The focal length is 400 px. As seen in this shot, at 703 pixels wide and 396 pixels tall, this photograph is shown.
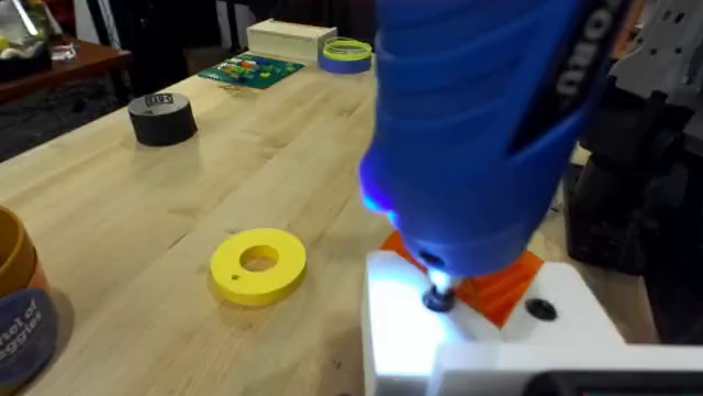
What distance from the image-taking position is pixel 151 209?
18.38 inches

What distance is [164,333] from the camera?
0.33m

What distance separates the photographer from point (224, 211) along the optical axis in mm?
466

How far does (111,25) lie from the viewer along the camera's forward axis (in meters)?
1.86

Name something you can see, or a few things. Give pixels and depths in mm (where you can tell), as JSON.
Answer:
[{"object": "yellow ring", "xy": [258, 264]}, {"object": "black tape roll", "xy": [163, 117], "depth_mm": 568}]

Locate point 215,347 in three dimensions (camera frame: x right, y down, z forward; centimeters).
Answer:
(-10.7, 11.6, 32.2)

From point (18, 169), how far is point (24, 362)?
356 millimetres

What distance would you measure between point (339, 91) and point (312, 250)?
0.45 metres

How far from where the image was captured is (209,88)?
2.552ft

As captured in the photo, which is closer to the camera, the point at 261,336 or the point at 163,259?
the point at 261,336

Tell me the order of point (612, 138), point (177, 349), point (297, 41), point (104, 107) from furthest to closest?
point (104, 107), point (297, 41), point (612, 138), point (177, 349)

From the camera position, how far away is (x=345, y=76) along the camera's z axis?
2.814ft

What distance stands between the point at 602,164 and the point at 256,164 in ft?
1.36

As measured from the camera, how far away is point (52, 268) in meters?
0.39

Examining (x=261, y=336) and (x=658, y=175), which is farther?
(x=658, y=175)

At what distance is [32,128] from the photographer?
2.62m

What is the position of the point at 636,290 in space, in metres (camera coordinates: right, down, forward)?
(0.277, 0.085, 0.385)

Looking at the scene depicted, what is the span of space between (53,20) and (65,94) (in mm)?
2139
